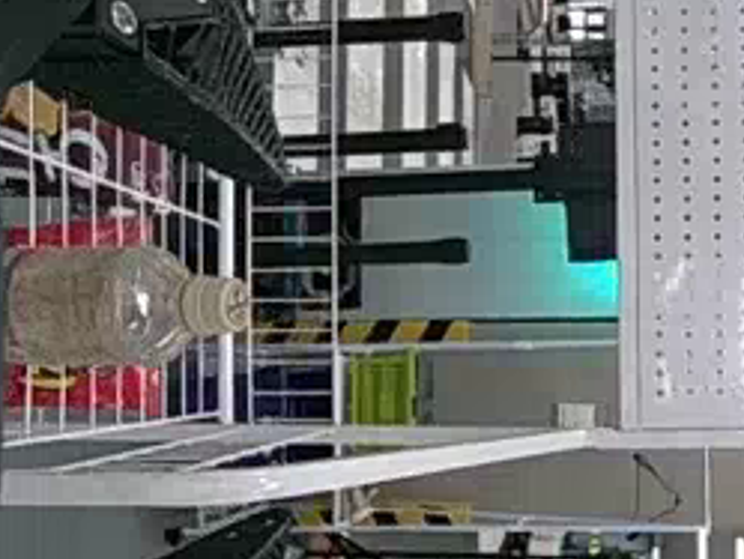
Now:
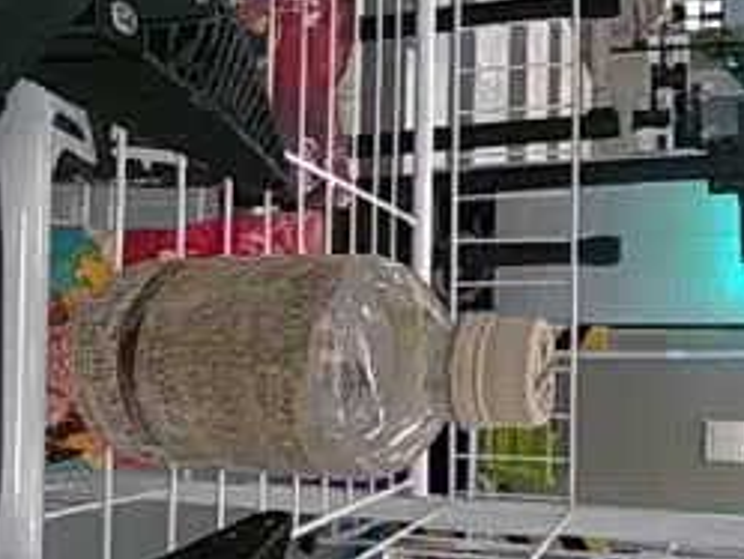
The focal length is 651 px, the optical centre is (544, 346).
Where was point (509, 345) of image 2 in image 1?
[212, 293]
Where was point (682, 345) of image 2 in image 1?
[534, 336]
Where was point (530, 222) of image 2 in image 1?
[392, 225]
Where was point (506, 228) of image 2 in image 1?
[371, 231]
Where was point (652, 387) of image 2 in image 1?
[509, 376]
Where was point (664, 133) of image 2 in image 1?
[548, 139]
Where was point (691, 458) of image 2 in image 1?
hidden
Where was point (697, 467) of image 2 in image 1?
hidden
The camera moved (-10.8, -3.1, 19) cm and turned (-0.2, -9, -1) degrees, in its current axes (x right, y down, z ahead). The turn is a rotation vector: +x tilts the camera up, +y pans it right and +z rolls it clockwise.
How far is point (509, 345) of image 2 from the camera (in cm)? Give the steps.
Match in image 1: (212, 293)
Lens distortion: small
Without the rotation = (212, 293) rotated by (0.2, 9, 1) degrees = (333, 290)
Disparity in x = 333 - 509 = -176 px
Pixels from centre = 333 - 544 = -211 px
Depth = (focal length · move right - pixels from centre · move ahead) / disparity = (651 · (-10.8) - (-211) · 19) / (-176) = (-7030.8 - (-4009)) / (-176) = -3021.8 / (-176) = 17.2 cm
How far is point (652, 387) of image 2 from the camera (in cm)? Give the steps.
Match in image 1: (509, 376)
Lens distortion: small
Without the rotation = (509, 376) rotated by (0.2, 9, 1) degrees = (611, 374)
Disparity in x = 611 - 652 = -41 px
Pixels from centre = 611 - 544 = 67 px
Depth = (focal length · move right - pixels from centre · move ahead) / disparity = (651 · (-10.8) - 67 · 19) / (-41) = (-7030.8 - 1273) / (-41) = -8303.8 / (-41) = 202.5 cm
